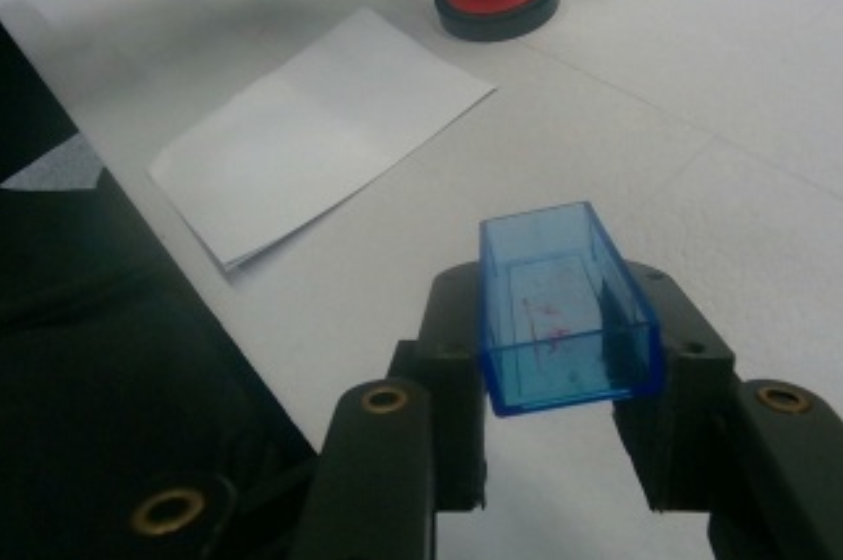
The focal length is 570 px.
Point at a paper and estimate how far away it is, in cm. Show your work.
Position in the image: (336, 113)
Endpoints: (189, 221), (424, 51)
Size in the image = sqrt((424 - 189)**2 + (221 - 51)**2) = 290 px
True size ~ 14.7 cm
Depth = focal length * true size / size in the image = 570 * 14.7 / 290 = 28.9 cm
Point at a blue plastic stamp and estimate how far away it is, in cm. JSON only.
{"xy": [572, 351], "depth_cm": 7.7}
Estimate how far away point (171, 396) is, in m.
0.244
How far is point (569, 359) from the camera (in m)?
0.077
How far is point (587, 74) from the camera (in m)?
0.277
